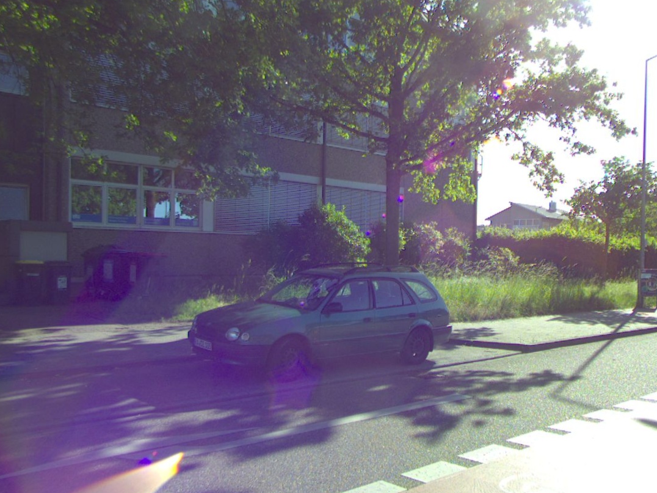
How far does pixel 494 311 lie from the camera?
50.9ft

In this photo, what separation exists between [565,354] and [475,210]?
22446 millimetres

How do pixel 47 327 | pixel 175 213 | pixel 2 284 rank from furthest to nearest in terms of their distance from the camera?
pixel 175 213
pixel 2 284
pixel 47 327

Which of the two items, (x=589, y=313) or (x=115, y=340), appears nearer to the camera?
(x=115, y=340)

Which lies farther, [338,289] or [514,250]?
[514,250]

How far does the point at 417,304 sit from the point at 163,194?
59.6ft

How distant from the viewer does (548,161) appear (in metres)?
18.6

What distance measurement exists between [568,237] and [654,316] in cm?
1192

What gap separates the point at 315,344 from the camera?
26.1 ft

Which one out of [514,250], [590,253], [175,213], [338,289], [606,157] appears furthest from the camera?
[514,250]

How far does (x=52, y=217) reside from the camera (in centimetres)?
1850

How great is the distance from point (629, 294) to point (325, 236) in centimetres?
1110

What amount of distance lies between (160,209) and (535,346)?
17.3 metres

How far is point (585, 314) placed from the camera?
16382mm

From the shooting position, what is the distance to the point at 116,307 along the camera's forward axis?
13.3m

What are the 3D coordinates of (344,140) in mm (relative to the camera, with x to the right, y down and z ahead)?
(718, -4382, 26346)

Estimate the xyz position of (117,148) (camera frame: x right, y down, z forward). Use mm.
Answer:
(-6863, -3070, 19807)

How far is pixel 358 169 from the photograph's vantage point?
26.7 metres

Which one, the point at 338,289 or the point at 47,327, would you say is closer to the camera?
the point at 338,289

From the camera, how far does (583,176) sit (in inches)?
967

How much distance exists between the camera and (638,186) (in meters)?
23.2

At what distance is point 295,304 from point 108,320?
525cm

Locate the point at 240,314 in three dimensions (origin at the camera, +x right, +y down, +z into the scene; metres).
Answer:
(-1.13, 0.85, 7.77)
